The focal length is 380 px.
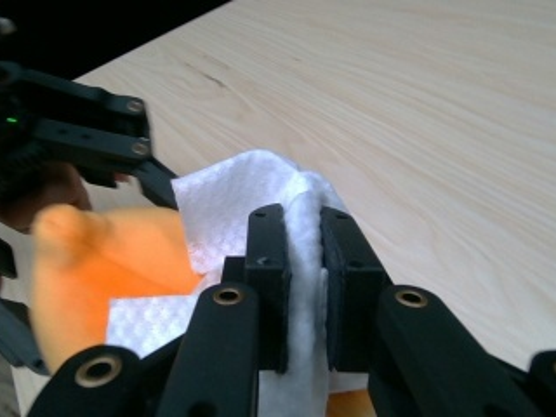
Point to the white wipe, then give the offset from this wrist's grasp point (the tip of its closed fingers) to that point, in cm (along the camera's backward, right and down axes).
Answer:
[240,195], offset (-1.5, -1.6, -1.3)

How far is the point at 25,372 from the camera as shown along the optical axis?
0.709 ft

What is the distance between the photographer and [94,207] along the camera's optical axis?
305 millimetres

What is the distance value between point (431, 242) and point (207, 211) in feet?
0.513

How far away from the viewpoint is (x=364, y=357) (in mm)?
79

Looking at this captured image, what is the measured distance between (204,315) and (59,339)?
0.270 ft

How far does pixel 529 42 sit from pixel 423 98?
12.2cm

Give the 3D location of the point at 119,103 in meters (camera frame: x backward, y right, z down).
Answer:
(-0.165, -0.071, -0.047)

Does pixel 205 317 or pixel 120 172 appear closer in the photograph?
pixel 205 317

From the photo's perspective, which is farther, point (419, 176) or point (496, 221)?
point (419, 176)

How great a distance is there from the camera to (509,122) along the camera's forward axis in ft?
0.938

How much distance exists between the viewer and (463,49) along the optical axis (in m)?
0.361

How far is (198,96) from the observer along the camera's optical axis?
0.390 m

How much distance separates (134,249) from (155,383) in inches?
2.95

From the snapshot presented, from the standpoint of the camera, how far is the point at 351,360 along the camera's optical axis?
0.079 m

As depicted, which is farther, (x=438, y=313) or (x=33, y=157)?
(x=33, y=157)

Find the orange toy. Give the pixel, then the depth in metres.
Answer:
(110, 252), 0.126 metres

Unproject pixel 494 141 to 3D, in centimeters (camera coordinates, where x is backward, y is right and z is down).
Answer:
(-27.6, 15.4, -4.8)

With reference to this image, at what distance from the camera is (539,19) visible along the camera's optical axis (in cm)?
37.2
